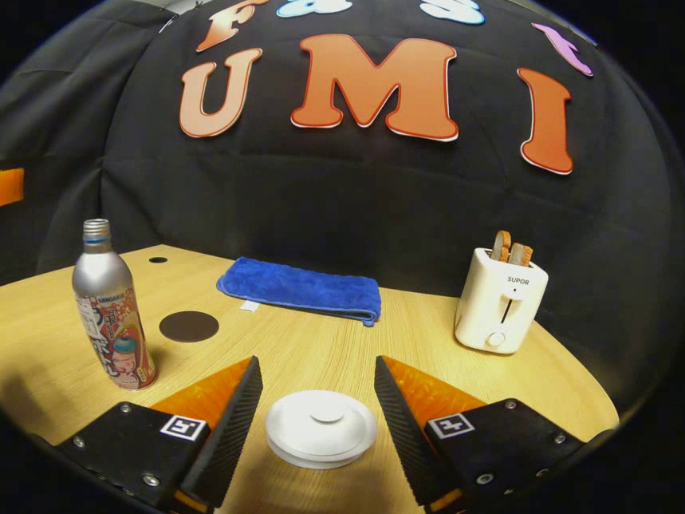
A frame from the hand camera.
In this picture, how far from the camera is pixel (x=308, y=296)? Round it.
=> 0.47 m
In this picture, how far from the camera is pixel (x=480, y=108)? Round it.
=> 0.39 m
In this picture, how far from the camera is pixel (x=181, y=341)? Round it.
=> 0.28 m
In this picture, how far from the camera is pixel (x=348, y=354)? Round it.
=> 0.32 m
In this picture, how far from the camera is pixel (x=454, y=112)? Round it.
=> 0.41 m
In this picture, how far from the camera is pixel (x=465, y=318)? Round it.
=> 0.36 m
